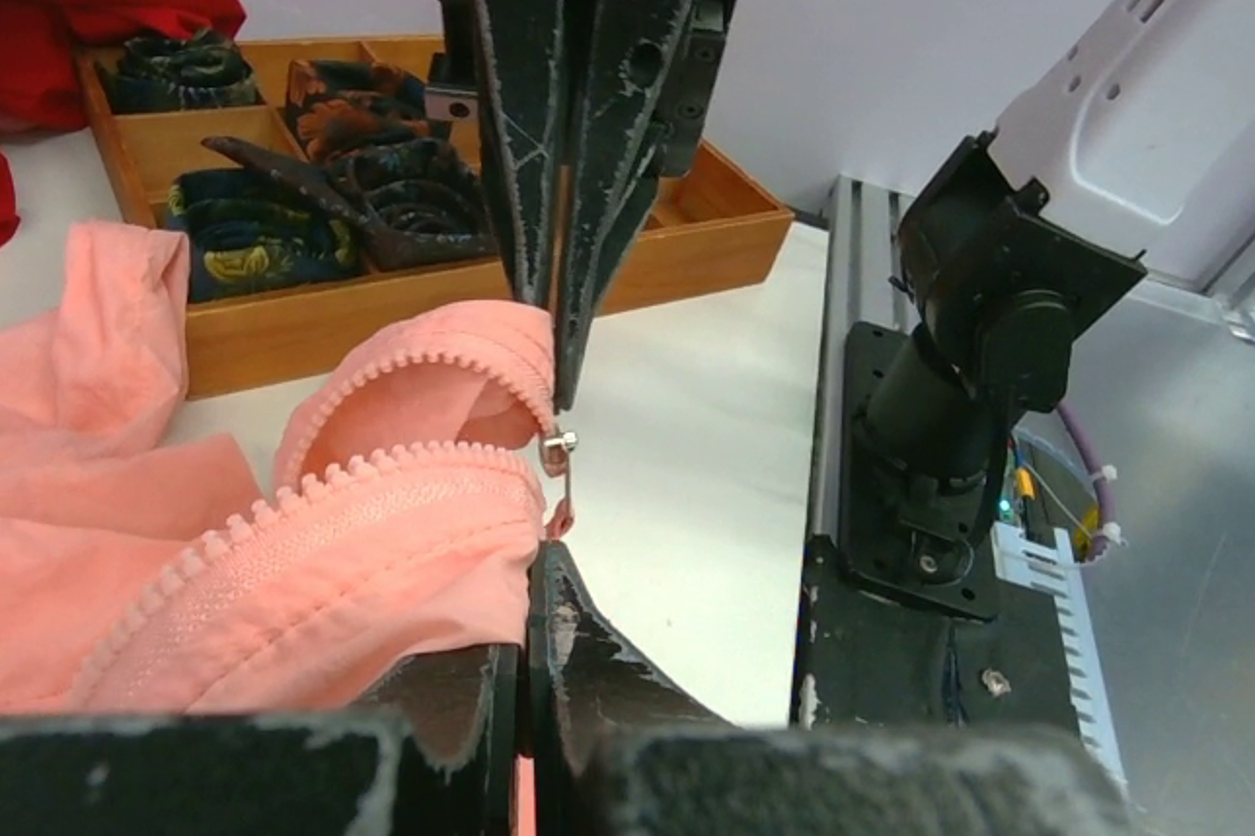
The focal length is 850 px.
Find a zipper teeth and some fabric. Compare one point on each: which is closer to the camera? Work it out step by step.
Zipper teeth: pixel (392, 460), depth ~ 12.0 cm
Fabric: pixel (174, 75), depth ~ 45.3 cm
Compare the depths: 12.0 < 45.3
Closer: zipper teeth
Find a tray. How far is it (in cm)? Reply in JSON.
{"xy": [262, 338], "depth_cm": 36.5}
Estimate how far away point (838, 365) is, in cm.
47.4
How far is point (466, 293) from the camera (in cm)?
40.2
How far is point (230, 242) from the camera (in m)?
0.38
